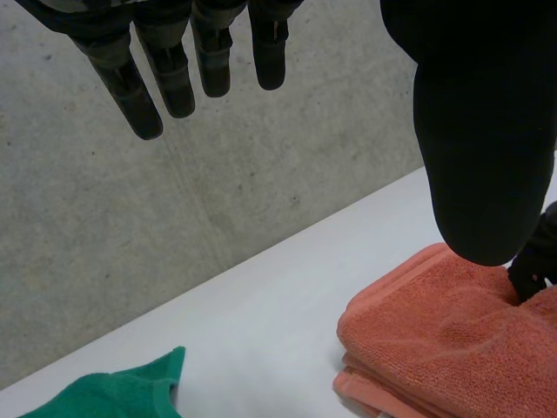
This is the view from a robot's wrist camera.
Q1. What distance separates the spot at pixel [91, 286] from the camera?
a: 4 inches
b: 25 inches
c: 13 inches
d: 7 inches
A1. b: 25 inches

Q2. distance from camera to the orange towel at pixel [452, 340]?
a: 6 inches
b: 3 inches
c: 11 inches
d: 1 inch
A2. c: 11 inches

Q3. How far does the spot at pixel [192, 121] lie from the point of view of this shot?
a: 16 inches
b: 27 inches
A3. b: 27 inches

